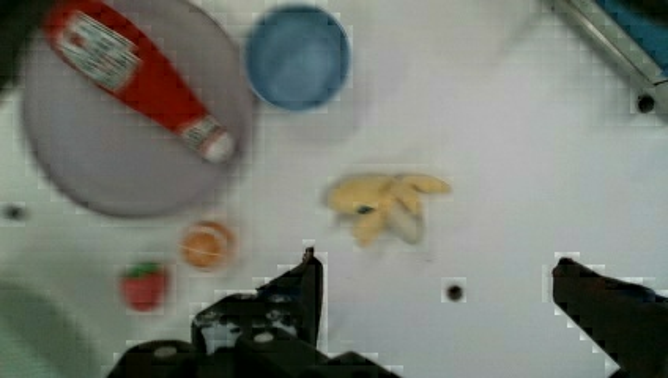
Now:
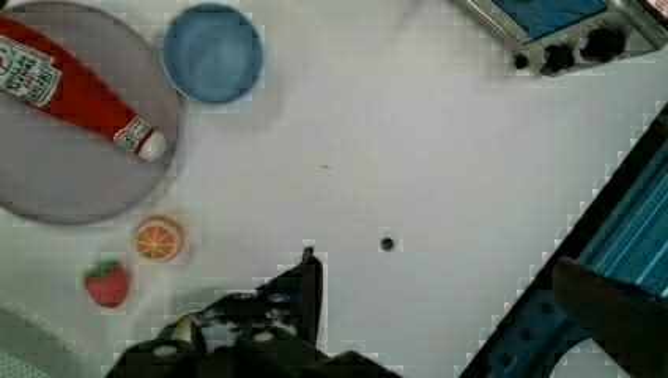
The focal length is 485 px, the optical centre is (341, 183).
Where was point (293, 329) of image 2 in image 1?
on the gripper
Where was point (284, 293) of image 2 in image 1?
on the gripper
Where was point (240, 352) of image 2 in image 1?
on the gripper
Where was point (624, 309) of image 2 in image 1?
on the gripper
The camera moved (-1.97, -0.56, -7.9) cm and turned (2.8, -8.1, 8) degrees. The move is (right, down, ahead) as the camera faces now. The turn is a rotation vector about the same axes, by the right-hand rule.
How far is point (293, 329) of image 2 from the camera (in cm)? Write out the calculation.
Match in image 1: it moves with the camera, so can't triangulate
Depth by eye ≈ 10.8 cm
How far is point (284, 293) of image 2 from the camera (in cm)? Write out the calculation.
Match in image 1: it moves with the camera, so can't triangulate
Depth by eye ≈ 12.6 cm
